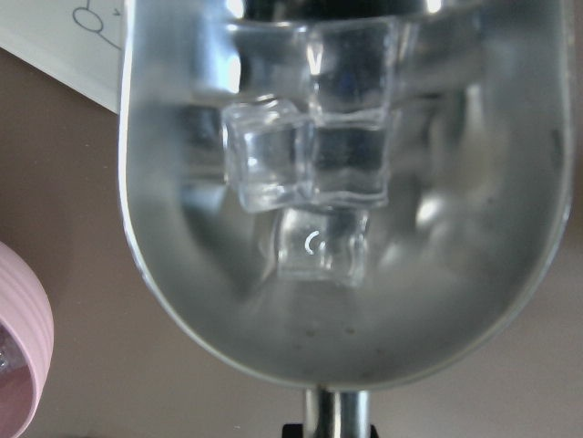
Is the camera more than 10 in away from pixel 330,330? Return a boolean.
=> False
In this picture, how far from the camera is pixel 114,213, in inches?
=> 13.0
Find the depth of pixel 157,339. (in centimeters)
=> 38.9
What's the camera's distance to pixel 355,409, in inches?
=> 4.5
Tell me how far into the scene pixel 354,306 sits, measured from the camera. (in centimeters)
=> 18.7
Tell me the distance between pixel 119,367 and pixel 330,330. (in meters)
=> 0.310
